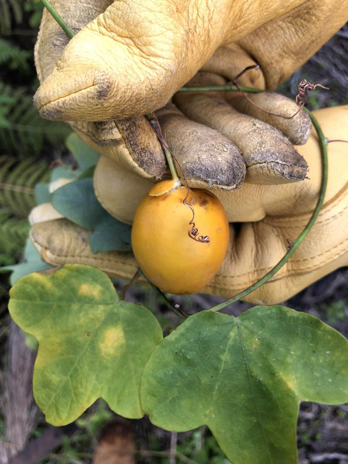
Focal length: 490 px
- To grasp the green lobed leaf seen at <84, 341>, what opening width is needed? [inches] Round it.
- Approximately 2in.
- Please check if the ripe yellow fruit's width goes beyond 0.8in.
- yes
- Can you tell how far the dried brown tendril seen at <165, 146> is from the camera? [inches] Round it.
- Somewhere near 8in.
